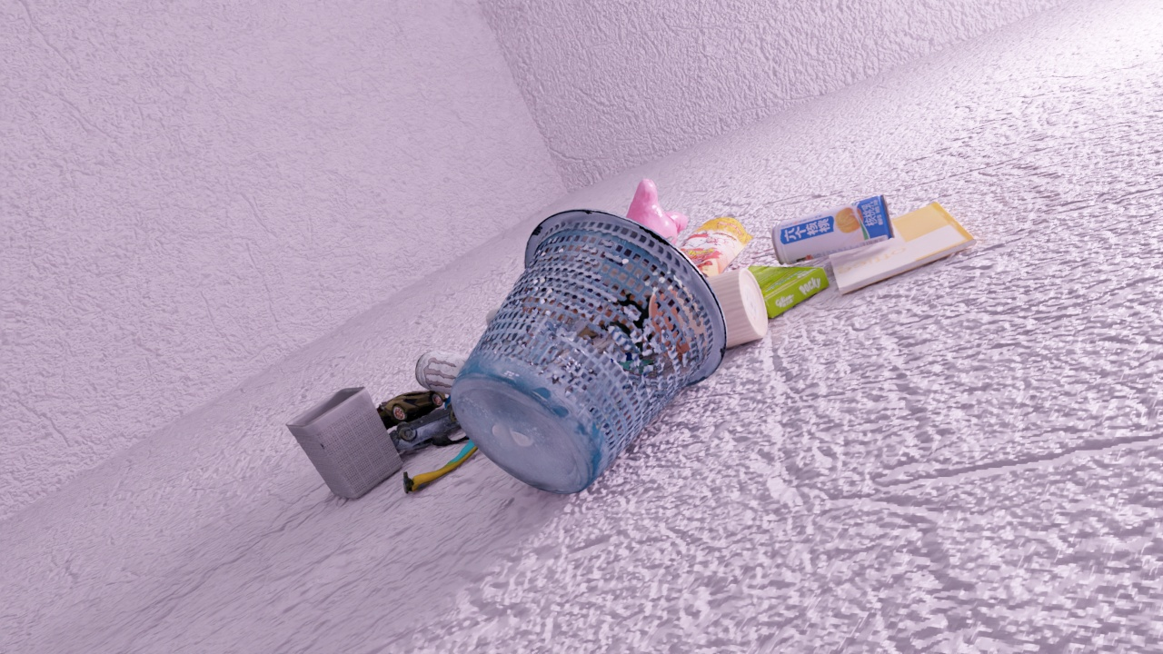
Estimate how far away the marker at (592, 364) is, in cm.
106.1
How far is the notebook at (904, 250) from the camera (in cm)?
96.8
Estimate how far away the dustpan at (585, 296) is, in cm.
103.2
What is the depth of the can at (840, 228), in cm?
98.7
